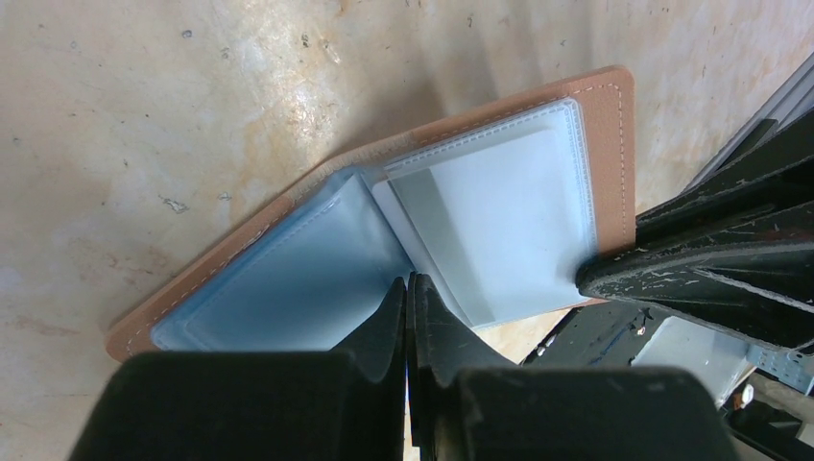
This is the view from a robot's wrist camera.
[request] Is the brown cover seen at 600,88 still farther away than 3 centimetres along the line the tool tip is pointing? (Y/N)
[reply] N.
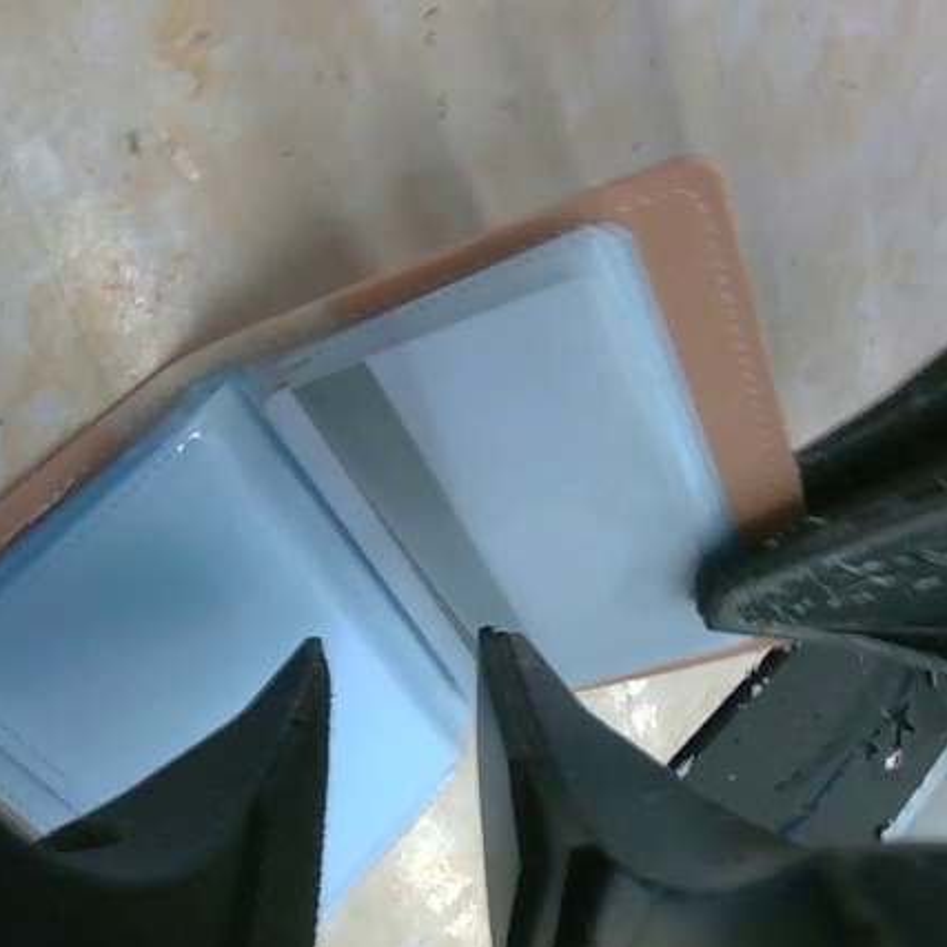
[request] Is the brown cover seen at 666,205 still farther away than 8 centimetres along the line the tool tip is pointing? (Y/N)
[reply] N.
